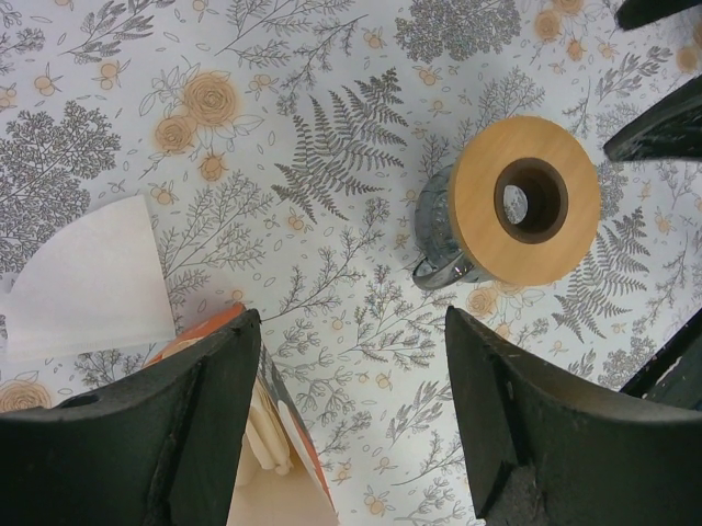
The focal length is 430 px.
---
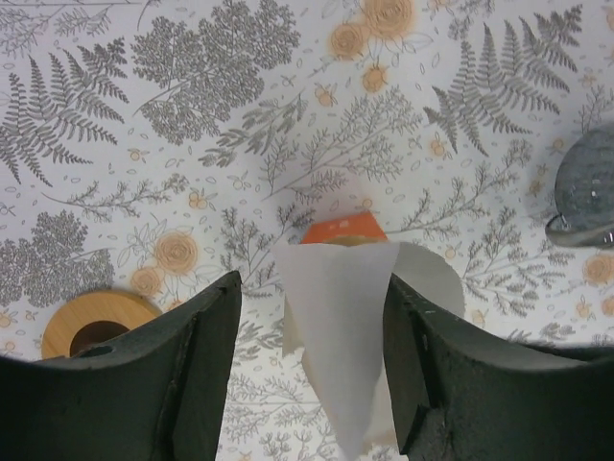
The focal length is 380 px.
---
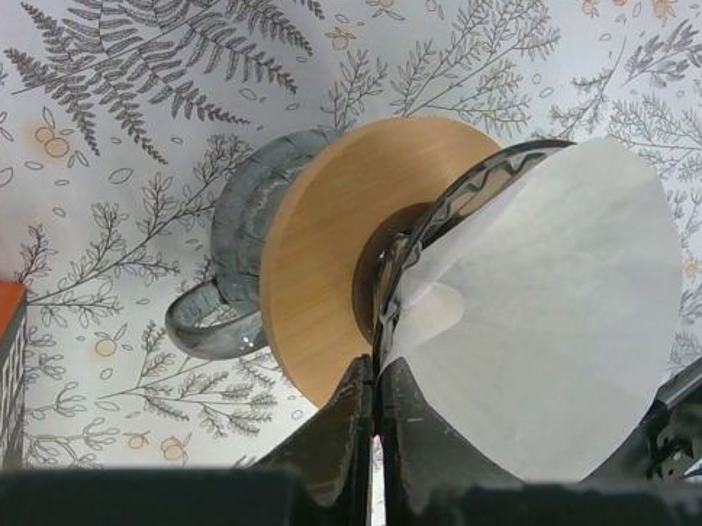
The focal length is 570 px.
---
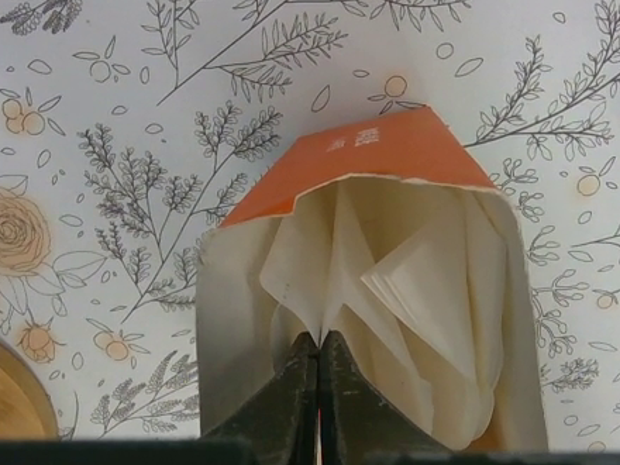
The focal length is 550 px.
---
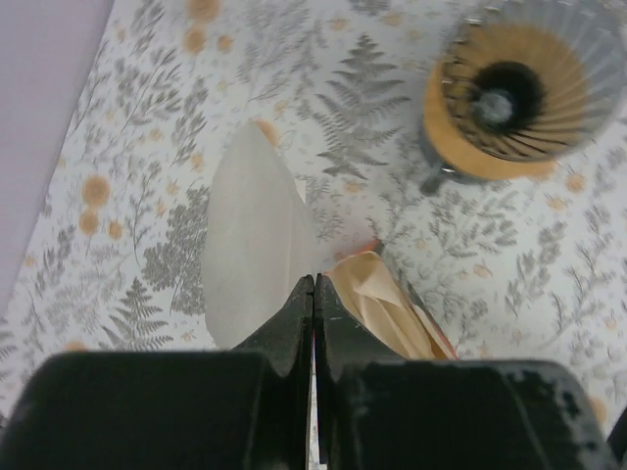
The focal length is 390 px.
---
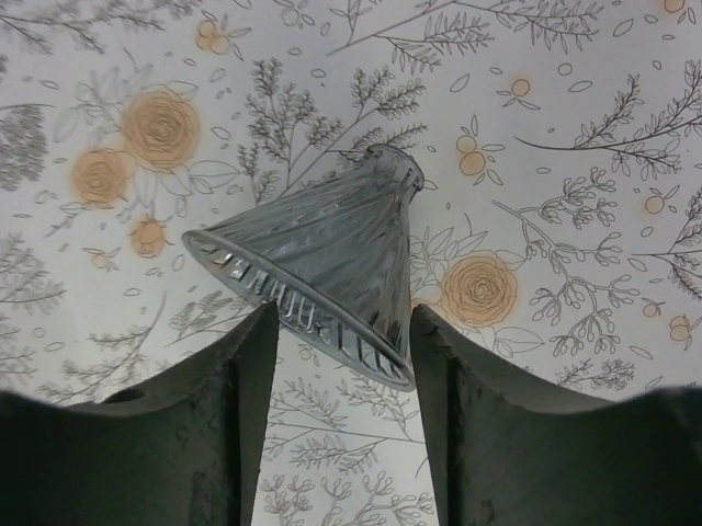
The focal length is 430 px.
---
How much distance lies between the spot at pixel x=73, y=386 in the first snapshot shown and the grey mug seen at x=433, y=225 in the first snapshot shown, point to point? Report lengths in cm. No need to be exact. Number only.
31
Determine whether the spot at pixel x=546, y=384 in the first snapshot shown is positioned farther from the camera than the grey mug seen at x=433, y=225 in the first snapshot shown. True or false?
False.
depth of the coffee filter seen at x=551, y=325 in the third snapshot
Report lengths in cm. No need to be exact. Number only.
17
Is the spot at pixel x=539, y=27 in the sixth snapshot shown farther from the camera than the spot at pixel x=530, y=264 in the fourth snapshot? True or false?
False.
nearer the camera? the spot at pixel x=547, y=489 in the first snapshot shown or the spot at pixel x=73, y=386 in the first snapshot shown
spot at pixel x=547, y=489 in the first snapshot shown
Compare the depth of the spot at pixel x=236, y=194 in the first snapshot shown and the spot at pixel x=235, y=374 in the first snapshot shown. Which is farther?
spot at pixel x=236, y=194 in the first snapshot shown
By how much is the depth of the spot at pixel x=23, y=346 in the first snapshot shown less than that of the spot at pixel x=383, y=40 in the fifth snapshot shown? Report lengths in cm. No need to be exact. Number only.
9
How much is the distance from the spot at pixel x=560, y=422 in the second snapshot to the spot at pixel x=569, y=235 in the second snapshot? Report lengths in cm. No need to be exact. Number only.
28
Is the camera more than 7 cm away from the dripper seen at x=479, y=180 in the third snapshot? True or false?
True.
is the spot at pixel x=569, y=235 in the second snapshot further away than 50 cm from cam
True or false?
False.
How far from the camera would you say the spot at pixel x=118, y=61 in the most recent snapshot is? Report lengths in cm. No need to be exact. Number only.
21
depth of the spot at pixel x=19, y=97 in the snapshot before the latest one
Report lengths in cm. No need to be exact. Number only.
42
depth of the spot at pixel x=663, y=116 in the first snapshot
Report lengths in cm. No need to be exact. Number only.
18
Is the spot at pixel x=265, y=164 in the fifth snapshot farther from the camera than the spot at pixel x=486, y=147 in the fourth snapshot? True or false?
True.
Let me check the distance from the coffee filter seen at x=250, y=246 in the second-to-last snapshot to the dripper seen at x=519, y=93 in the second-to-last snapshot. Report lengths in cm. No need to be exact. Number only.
30
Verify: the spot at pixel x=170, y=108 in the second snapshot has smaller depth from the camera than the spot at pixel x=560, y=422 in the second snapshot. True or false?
False.
